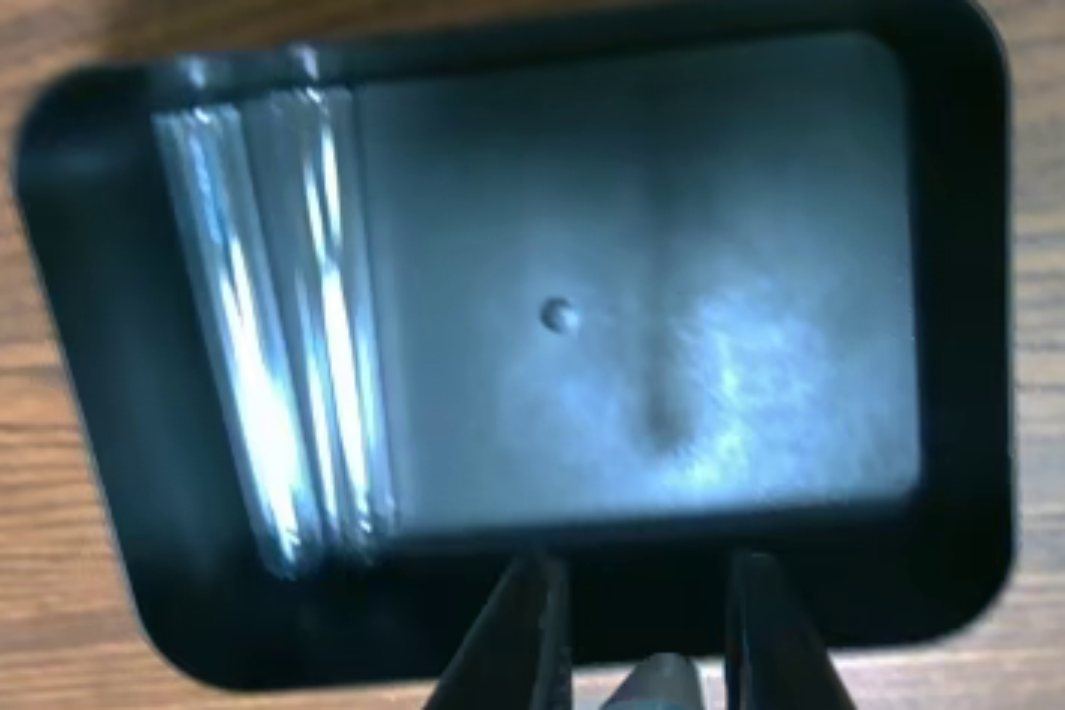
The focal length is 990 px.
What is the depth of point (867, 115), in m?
0.214
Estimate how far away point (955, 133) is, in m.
0.202
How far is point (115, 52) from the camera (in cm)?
22.1
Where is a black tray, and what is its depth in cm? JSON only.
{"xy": [958, 305], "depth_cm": 20.8}
